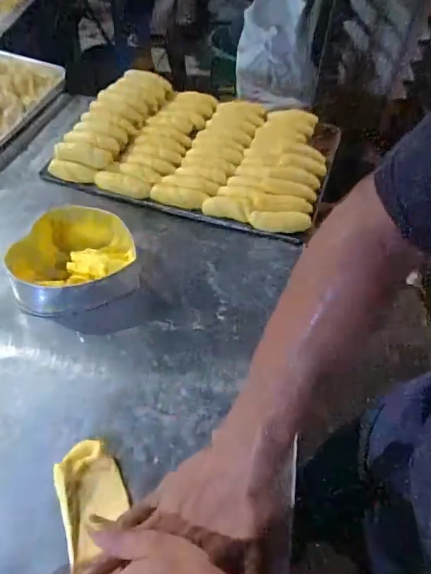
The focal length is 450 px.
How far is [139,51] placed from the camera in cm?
237.6

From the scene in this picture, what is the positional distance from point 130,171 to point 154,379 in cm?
37.2

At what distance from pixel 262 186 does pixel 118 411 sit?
1.315 ft

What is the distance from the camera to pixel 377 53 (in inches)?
65.71

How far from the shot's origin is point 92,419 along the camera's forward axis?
0.488 m

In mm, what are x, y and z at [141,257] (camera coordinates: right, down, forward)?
(-105, -41, 641)

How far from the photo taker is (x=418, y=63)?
1.820 m

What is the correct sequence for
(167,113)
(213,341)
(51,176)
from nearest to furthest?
(213,341), (51,176), (167,113)

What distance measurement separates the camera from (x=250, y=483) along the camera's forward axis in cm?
36.9

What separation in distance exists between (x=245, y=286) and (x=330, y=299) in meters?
0.253

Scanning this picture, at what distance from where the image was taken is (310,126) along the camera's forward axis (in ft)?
2.757

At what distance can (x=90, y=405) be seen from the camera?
1.637 ft

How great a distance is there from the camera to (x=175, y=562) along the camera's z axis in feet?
1.130

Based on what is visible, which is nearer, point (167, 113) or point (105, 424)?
point (105, 424)

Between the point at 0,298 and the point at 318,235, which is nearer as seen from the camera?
the point at 318,235

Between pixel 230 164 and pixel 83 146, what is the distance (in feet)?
0.783

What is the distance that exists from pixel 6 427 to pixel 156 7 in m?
2.080

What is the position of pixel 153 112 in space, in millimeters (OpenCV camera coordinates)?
(-115, -325, 841)

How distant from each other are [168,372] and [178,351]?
0.099 feet

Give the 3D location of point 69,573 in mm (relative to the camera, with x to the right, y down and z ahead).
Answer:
(-126, 248, 392)

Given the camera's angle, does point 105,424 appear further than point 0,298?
No

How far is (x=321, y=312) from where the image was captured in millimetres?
371

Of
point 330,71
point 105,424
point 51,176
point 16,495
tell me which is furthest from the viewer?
point 330,71
